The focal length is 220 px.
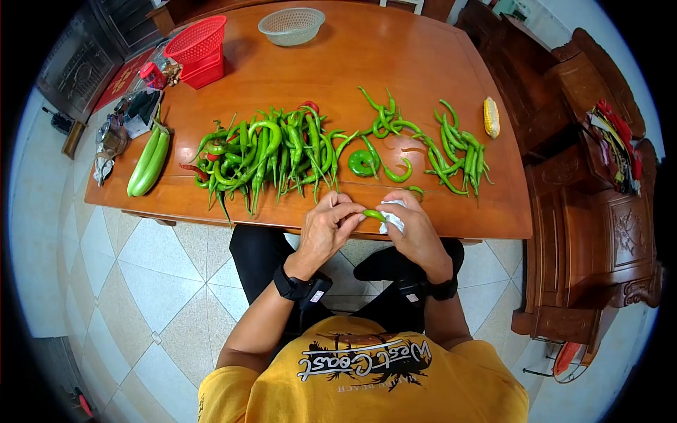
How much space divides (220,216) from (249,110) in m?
0.23

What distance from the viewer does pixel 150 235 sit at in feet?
2.74

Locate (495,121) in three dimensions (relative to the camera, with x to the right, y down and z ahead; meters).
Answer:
(0.394, -0.230, 0.414)

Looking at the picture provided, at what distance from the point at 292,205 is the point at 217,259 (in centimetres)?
70.9

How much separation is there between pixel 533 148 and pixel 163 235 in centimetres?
210.9

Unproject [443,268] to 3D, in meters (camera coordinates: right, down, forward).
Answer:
(0.150, 0.083, 0.285)

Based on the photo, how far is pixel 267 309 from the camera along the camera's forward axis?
29.0 cm

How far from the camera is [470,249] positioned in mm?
996

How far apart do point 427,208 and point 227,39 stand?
0.83m

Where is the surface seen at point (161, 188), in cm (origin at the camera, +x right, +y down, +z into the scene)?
(-40.3, -5.1, 36.2)

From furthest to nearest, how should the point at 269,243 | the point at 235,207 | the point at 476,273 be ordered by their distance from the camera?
the point at 476,273
the point at 269,243
the point at 235,207

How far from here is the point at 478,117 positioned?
1.489 ft

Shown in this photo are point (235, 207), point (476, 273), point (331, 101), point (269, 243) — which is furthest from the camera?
point (476, 273)

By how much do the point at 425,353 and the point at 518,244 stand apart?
1.28 meters

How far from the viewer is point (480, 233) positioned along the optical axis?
381 mm

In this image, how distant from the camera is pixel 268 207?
361mm

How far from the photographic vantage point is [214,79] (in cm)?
42.0

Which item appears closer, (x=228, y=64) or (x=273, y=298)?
(x=273, y=298)

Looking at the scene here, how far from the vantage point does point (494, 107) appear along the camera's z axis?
0.43 metres

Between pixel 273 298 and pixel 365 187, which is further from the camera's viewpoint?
pixel 365 187

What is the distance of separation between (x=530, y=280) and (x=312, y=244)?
133.4cm

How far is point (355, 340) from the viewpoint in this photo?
25.7cm

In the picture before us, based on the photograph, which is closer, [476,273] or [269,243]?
[269,243]
